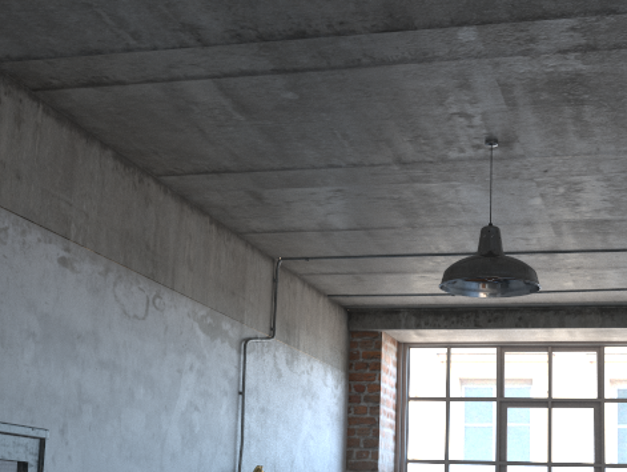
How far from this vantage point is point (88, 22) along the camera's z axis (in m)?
3.54

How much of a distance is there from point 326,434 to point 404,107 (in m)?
5.08

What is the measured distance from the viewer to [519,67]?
5.00m

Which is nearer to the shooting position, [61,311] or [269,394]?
[61,311]

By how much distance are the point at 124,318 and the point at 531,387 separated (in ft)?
18.8

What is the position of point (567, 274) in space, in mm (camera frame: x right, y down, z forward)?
(1944, 291, 8991)

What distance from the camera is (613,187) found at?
6.67m

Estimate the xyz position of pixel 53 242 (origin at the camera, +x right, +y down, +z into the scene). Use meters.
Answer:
(-1.24, 0.03, 5.66)

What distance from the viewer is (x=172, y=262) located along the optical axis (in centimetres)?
701

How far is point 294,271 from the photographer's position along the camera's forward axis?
928cm

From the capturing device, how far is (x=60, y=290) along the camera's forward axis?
5706 mm

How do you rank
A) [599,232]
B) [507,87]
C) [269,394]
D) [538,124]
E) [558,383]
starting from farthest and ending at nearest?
[558,383] > [269,394] > [599,232] > [538,124] > [507,87]

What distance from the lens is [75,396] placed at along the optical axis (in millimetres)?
5799

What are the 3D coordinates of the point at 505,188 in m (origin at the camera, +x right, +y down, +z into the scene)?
(1.10, -0.27, 6.79)

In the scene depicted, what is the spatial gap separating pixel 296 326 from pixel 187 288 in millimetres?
2234

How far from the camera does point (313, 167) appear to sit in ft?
21.4

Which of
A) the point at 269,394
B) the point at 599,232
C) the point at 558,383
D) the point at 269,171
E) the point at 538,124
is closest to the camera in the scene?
the point at 538,124

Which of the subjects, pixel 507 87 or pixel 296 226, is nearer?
pixel 507 87

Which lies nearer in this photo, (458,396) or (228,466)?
(228,466)

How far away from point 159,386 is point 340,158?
5.55ft

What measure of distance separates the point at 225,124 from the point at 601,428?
6271 millimetres

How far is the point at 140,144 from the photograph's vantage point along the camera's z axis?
6.25m

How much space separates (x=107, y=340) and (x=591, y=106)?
2711 mm
